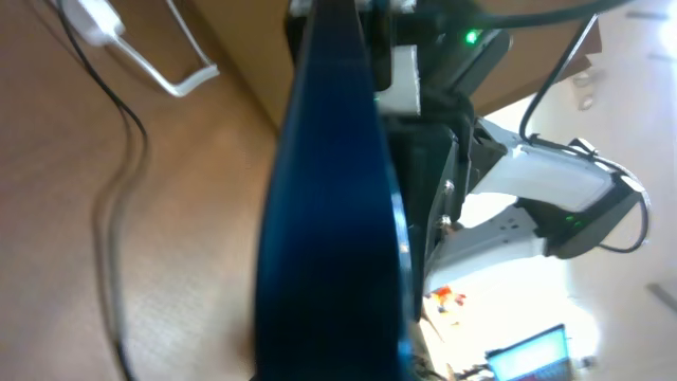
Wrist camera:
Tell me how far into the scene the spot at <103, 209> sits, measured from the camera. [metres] 0.298 m from the camera.
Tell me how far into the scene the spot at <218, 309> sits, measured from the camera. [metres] 0.375 m from the camera.
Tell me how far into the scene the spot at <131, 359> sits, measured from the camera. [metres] 0.260 m from the camera.
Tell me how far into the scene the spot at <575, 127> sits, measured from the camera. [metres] 2.699 m from the camera.
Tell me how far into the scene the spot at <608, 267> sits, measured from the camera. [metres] 3.189 m from the camera.
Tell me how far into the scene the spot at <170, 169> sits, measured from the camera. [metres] 0.411 m from the camera.
